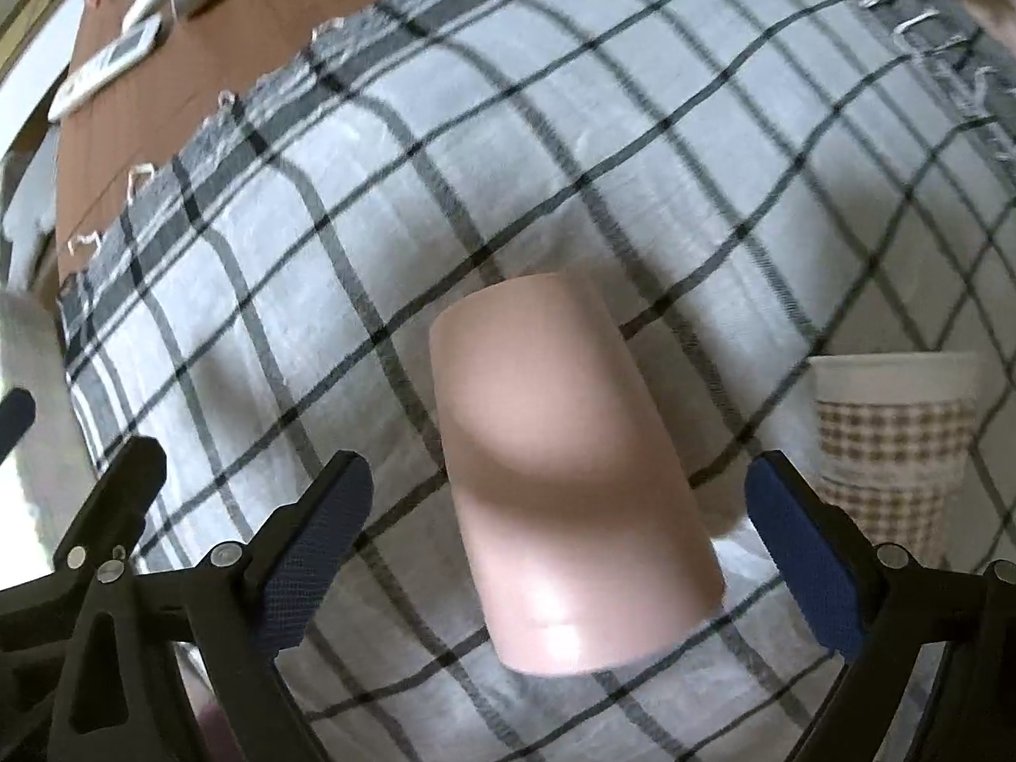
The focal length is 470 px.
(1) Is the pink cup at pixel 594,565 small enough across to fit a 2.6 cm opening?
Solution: no
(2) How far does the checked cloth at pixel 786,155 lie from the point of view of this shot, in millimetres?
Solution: 201 mm
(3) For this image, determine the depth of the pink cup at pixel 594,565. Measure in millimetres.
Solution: 102 mm
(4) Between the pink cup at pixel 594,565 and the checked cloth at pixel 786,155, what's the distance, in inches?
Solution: 7.8 in
